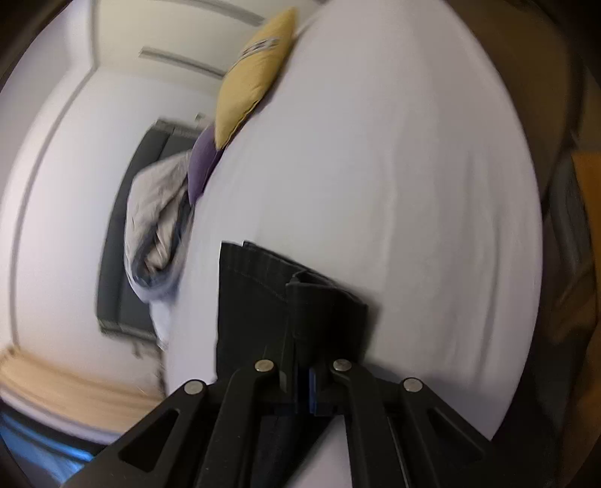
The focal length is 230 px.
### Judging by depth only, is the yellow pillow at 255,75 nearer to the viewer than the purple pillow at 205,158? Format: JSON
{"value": true}

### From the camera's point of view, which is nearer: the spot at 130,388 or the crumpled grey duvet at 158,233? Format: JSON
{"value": "crumpled grey duvet at 158,233"}

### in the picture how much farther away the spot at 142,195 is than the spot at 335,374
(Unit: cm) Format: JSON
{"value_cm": 95.8}

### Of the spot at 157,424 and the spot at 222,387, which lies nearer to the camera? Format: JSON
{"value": "spot at 157,424"}

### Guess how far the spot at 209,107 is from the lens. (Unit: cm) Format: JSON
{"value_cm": 215.2}

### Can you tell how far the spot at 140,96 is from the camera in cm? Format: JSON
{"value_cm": 162.7}

